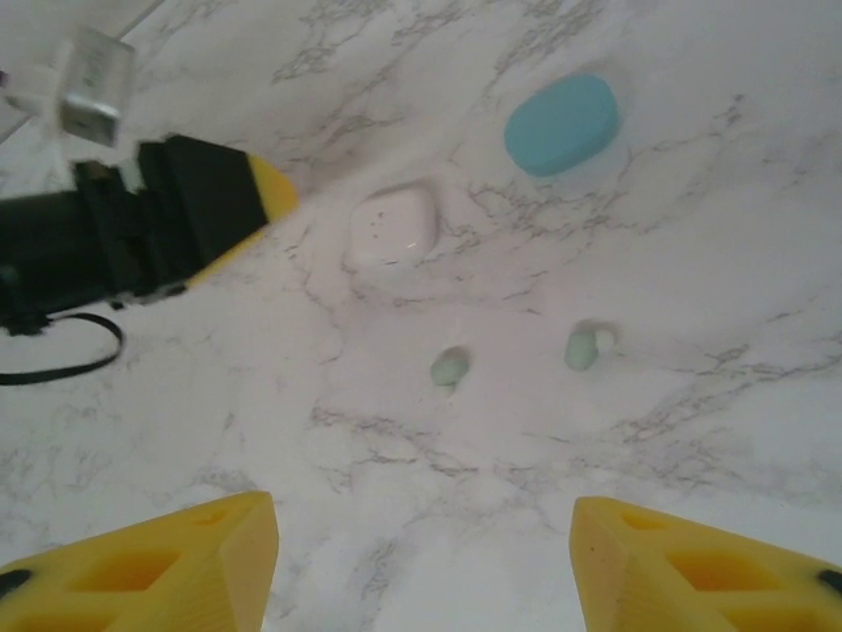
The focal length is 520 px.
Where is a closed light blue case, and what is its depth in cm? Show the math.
Position in the image: (562, 123)
Edge pixels: (510, 156), (613, 96)
Apparent span = √((613 - 510)² + (156 - 96)²) = 119 px
Real span ≈ 5.8 cm
Distance = focal length × real span / apparent span = 520 × 5.8 / 119 = 25.3 cm
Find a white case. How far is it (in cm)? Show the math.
Position in the image: (394, 223)
Edge pixels: (349, 235), (439, 216)
Apparent span = √((439 - 349)² + (235 - 216)²) = 92 px
Real span ≈ 6.0 cm
Distance = focal length × real span / apparent span = 520 × 6.0 / 92 = 33.9 cm
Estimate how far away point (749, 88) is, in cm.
25.0
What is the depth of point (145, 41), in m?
0.522
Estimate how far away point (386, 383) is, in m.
0.330
